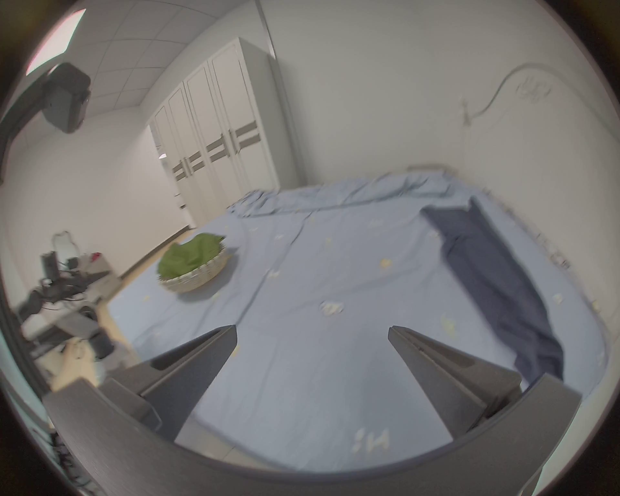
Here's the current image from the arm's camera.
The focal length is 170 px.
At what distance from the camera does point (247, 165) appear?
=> 1.440 m
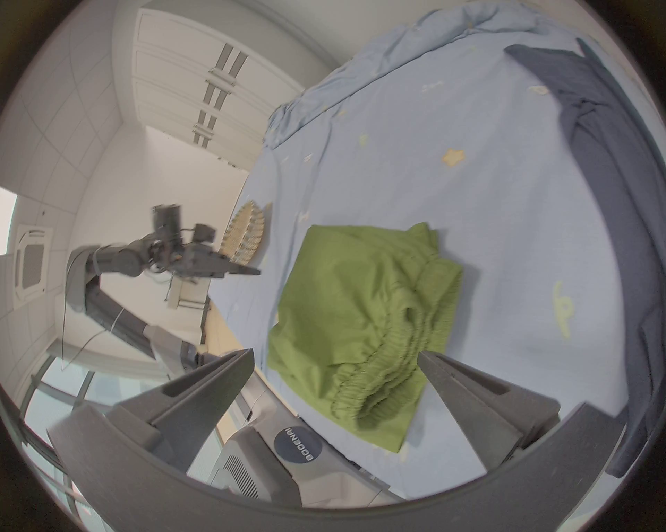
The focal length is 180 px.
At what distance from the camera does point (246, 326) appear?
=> 0.486 m
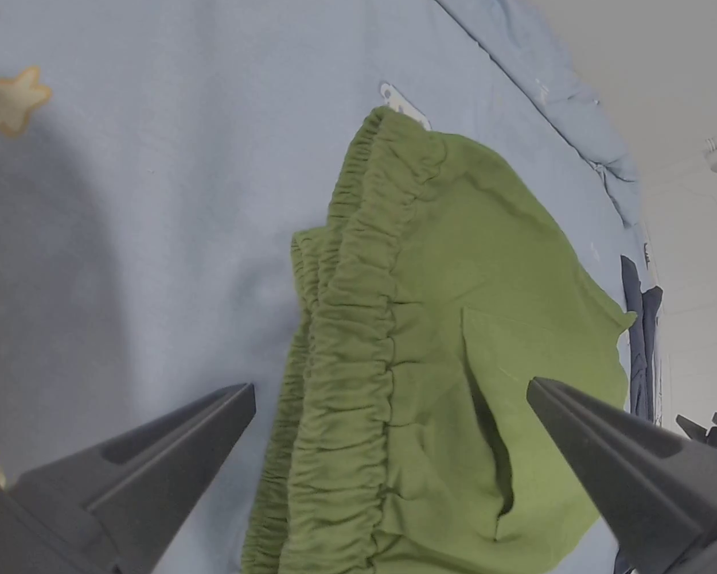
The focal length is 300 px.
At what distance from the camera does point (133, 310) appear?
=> 0.089 m
